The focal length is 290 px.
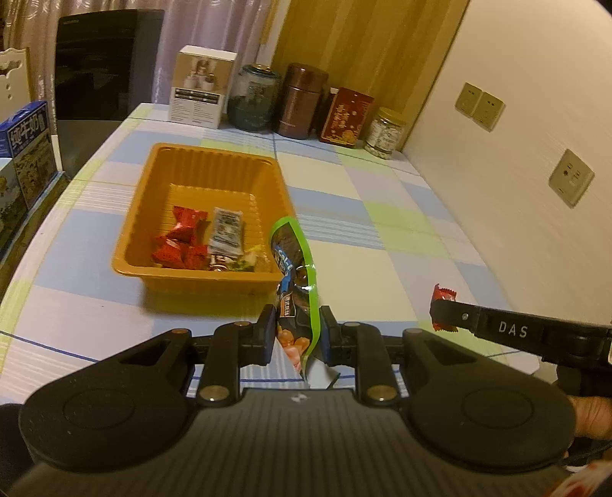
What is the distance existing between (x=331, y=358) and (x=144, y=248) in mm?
282

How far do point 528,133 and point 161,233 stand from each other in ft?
2.43

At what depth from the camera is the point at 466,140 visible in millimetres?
639

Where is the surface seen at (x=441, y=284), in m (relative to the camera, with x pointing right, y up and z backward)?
(0.257, -0.074, -0.462)

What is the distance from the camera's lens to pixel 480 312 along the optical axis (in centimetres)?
14.9

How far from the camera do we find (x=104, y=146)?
1.528 ft

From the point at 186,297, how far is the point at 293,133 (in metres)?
0.55

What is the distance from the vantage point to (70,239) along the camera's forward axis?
0.30 meters

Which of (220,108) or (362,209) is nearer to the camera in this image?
(362,209)

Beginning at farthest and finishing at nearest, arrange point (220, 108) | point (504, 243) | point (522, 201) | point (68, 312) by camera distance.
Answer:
point (220, 108)
point (504, 243)
point (522, 201)
point (68, 312)

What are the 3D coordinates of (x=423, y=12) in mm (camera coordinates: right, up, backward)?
(368, 673, -569)

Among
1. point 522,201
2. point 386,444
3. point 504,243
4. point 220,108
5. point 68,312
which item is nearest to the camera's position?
point 386,444

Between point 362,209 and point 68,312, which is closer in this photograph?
point 68,312

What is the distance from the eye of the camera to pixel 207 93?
57.5cm

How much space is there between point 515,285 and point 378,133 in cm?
55.0

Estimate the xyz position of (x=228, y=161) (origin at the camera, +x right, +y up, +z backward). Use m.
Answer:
(-0.115, 0.134, -0.452)

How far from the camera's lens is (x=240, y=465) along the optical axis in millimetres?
39

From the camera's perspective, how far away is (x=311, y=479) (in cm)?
3.6

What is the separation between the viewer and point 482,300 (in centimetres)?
46.0

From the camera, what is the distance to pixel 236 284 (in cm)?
30.1

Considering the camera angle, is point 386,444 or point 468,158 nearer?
point 386,444

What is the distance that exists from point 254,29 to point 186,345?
62.14 inches

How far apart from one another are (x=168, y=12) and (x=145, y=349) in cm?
166.8
